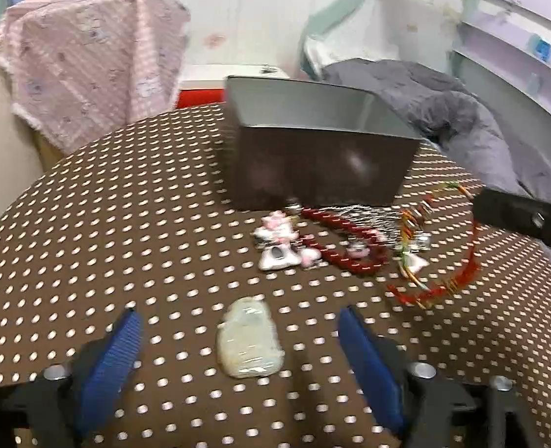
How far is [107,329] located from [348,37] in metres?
1.853

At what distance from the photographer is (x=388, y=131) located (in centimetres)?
24.5

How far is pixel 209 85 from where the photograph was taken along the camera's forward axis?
1.277m

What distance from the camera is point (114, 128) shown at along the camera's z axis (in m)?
0.834

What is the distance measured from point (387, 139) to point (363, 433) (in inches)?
7.12

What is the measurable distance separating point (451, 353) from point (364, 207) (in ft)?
0.430

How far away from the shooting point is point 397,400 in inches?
2.62

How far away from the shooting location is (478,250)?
9.17 inches

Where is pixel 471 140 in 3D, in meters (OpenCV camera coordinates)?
(0.648, -0.270, 0.812)

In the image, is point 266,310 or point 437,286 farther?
point 437,286

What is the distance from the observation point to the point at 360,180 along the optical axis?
0.218m

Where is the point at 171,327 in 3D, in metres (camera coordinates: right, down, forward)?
(-0.052, 0.053, 0.142)

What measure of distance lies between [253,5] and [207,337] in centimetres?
164.6

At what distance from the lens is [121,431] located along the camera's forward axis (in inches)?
3.86

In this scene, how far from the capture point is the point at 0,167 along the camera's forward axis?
60.4cm

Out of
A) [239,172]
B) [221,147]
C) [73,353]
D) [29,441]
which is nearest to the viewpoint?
[29,441]

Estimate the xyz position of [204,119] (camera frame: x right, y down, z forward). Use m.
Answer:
(-0.073, -0.112, 0.303)

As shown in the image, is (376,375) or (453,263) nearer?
(376,375)

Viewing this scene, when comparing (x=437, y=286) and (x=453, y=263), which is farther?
(x=453, y=263)

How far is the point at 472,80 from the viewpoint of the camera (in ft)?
5.278

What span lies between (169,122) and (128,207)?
0.131 metres

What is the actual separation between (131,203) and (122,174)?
0.038 m

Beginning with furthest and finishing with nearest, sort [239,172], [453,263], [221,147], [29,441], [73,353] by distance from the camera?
[221,147] > [453,263] > [239,172] > [73,353] > [29,441]
